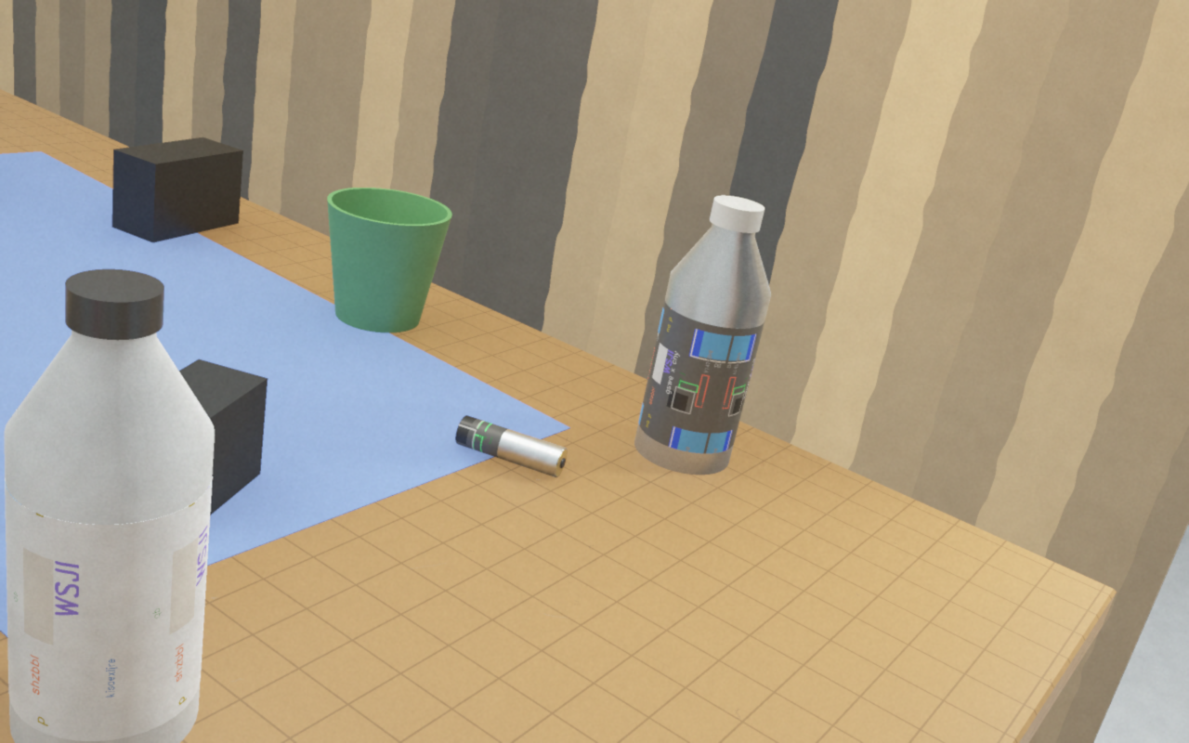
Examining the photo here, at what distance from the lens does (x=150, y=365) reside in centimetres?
38.2

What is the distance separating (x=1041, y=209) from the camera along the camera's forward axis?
89.5 centimetres

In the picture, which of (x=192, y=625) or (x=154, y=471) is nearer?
(x=154, y=471)

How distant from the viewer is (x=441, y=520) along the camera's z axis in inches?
24.25

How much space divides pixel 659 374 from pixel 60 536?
1.299 feet

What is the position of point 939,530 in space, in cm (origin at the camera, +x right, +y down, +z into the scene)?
(21.0, 9.7, 70.7)

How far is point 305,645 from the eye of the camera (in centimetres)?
50.2

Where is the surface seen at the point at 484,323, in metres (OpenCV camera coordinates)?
(-0.084, -0.036, 0.888)

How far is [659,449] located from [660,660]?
0.20 meters

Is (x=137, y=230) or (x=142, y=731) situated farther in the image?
(x=137, y=230)

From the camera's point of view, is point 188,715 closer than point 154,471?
No

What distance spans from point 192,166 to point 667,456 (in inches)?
18.69

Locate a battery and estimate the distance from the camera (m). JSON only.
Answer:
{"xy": [511, 446], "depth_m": 0.678}

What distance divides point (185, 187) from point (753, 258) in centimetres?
49.4

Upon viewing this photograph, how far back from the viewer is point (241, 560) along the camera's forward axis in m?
0.55

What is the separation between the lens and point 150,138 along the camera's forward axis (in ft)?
5.05

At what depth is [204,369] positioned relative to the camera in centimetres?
60.0

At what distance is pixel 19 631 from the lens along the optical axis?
1.311 feet
